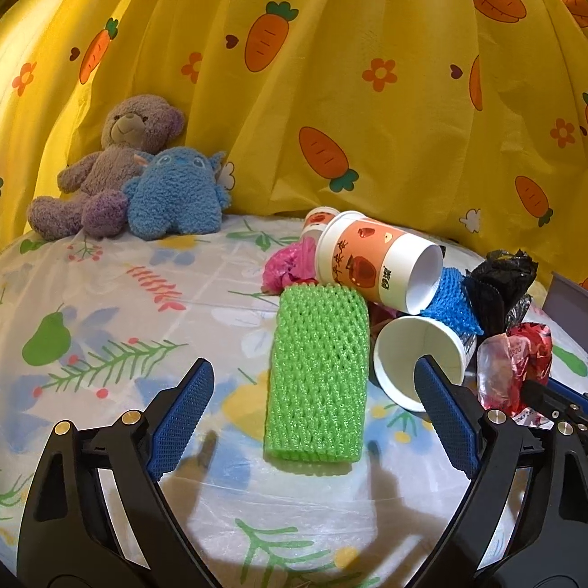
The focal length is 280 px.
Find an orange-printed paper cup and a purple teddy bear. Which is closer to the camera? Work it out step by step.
Orange-printed paper cup: at (394, 266), depth ≈ 17.3 cm
Purple teddy bear: at (140, 127), depth ≈ 41.2 cm
Compare the depths: 17.3 < 41.2
Closer: orange-printed paper cup
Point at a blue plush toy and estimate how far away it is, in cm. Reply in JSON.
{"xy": [177, 195], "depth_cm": 39.6}
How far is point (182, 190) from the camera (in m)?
0.399
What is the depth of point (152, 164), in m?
0.401
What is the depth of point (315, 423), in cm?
13.1
